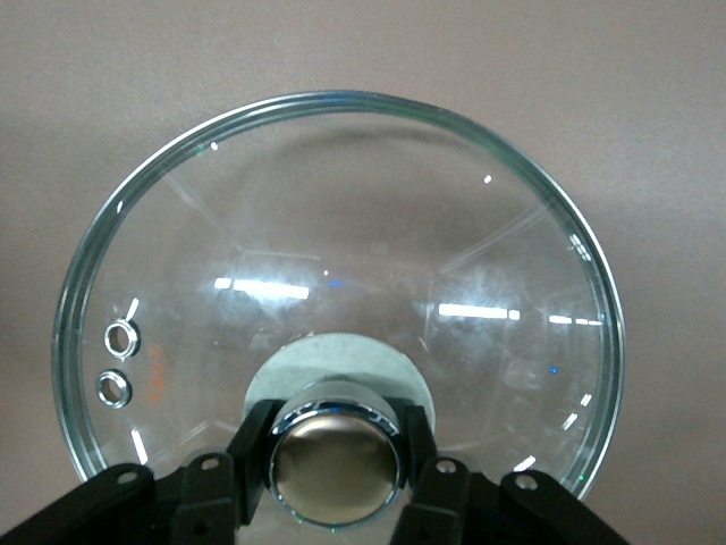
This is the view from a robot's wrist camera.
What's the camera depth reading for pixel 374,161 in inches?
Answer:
In this image, the depth of pixel 374,161 is roughly 9.2 inches.
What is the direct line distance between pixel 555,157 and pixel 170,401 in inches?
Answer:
The 3D distance between pixel 555,157 and pixel 170,401 comes to 9.4 inches.
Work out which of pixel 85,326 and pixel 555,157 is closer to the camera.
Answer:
Of pixel 555,157 and pixel 85,326, the one nearer the lens is pixel 85,326.
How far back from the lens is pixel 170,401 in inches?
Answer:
The range from the camera to pixel 170,401 is 8.8 inches.
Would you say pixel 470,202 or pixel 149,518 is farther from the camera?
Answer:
Between pixel 149,518 and pixel 470,202, the one that lies farther from the camera is pixel 470,202.
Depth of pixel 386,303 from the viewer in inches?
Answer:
The distance between the camera and pixel 386,303 comes out to 9.5 inches.
